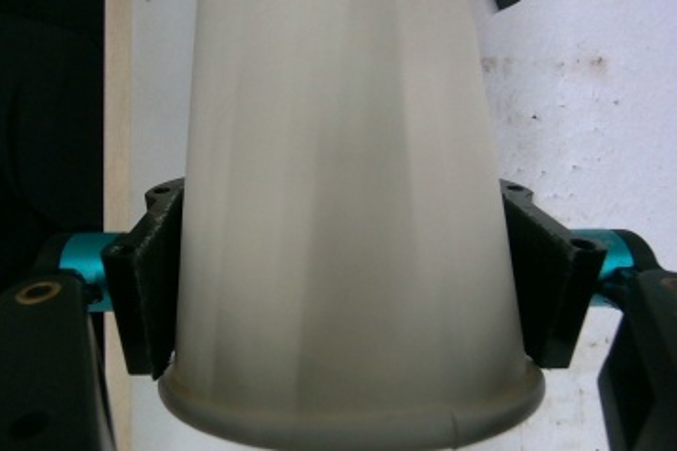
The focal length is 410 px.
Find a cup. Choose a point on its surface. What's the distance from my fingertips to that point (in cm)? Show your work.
Where the fingertips would meet: at (332, 248), depth ≈ 11.2 cm
Cup: at (339, 217), depth ≈ 6.7 cm
Ahead = object depth − fingertip depth = 6.7 − 11.2 = -4.5 cm
Right of the fingertips ≈ -0.2 cm
Down from the fingertips ≈ -0.8 cm
Total distance = √(ahead² + right² + down²) = √((-4.5)² + (-0.2)² + (-0.8)²) = 4.6 cm
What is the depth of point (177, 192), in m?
0.096
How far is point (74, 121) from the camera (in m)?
0.306
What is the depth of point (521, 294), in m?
0.088
